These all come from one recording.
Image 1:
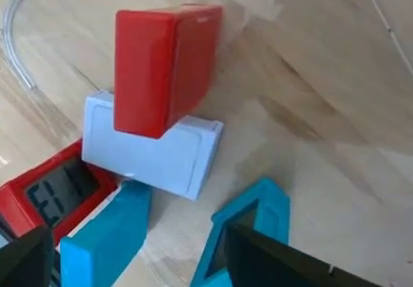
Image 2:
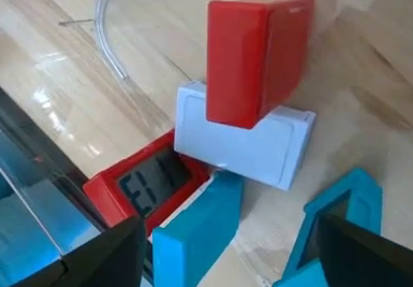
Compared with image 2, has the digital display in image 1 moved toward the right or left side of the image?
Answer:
Left
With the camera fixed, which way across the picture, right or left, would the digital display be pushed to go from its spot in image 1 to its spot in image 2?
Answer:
Right
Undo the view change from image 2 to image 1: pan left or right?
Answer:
Left
